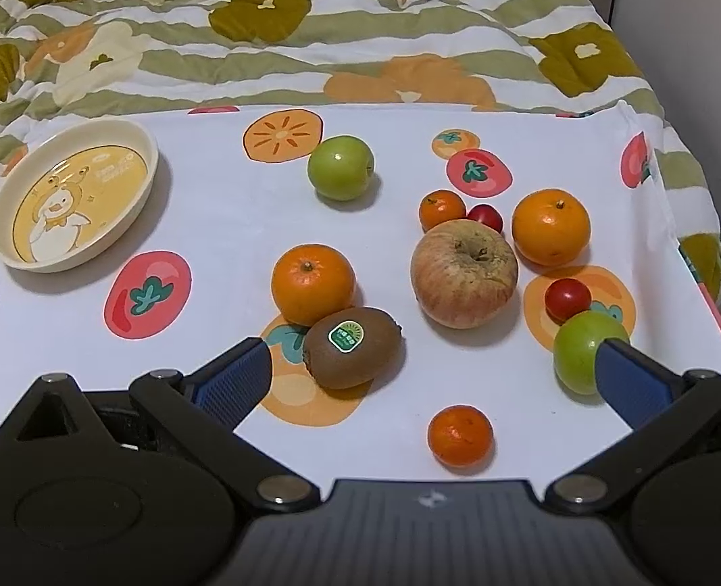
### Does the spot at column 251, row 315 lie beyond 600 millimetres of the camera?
Nope.

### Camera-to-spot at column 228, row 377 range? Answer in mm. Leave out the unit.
113

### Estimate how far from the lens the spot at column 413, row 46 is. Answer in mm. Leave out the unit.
841

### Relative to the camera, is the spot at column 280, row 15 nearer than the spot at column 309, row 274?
Nope.

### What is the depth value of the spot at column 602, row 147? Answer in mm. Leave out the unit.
439

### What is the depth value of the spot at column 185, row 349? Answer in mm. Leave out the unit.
354

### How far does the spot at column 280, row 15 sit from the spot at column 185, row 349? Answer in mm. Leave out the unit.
842

